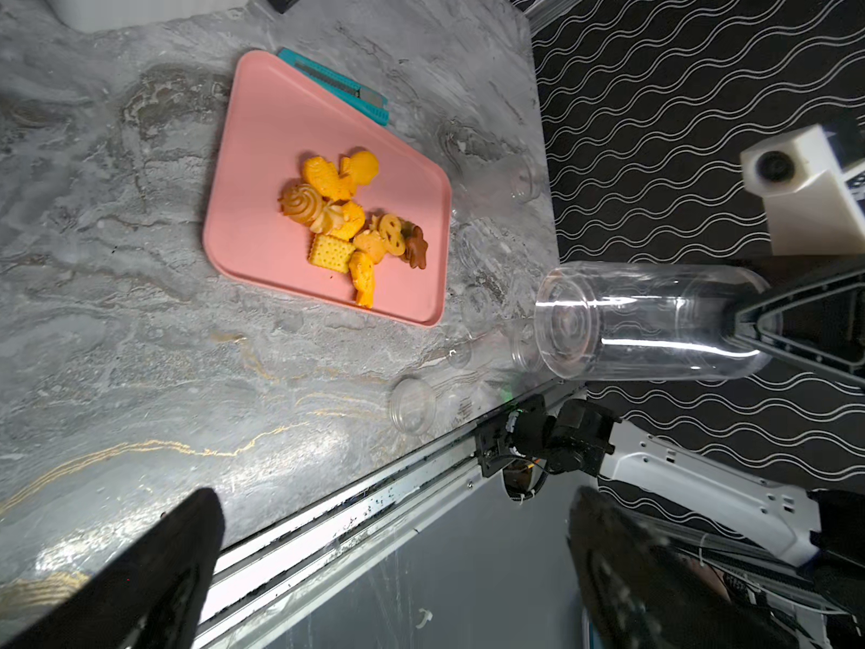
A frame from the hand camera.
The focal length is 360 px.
<question>Looking at this frame, how far are the fingertips from the cookies seen at column 348, row 225? [centimeters] Answer in JSON.</question>
<answer>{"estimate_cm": 33.3}</answer>
<question>For alignment with the pink tray seen at column 270, row 141, what lateral step should the arm take? [centimeters] Answer in JSON. Count right as positive.</question>
<answer>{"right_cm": -12.8}</answer>
<question>How far forward must the end effector still travel before its fingertips draw even with the pink tray seen at column 270, row 141? [centimeters] Answer in JSON.</question>
<answer>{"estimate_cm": 33.2}</answer>
